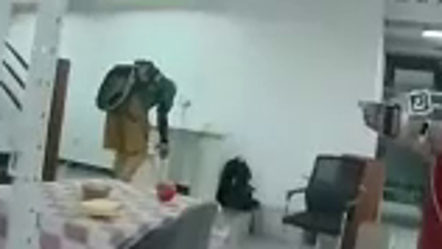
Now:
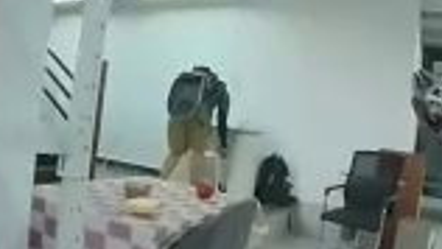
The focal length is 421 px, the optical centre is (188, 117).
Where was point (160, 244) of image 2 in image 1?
[118, 247]
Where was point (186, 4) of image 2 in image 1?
[150, 5]
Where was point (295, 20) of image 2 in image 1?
[259, 25]
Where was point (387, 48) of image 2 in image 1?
[350, 55]
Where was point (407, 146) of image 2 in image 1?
[368, 151]
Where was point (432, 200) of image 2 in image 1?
[392, 204]
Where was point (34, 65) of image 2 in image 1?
out of view
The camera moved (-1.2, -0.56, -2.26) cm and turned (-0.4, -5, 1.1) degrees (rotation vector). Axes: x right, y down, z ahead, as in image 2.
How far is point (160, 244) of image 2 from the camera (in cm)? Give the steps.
Same point in image 1: (118, 247)
Lens distortion: too large to triangulate
Depth ≈ 113.2 cm
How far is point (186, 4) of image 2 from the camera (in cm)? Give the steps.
Same point in image 1: (150, 5)
Lens distortion: small
With the camera's turn undone = (150, 5) rotated by (0.4, 5, -1.1) degrees = (185, 3)
Disparity in x = 185 − 186 = -1 px, too small to triangulate
Depth ≈ 496.1 cm
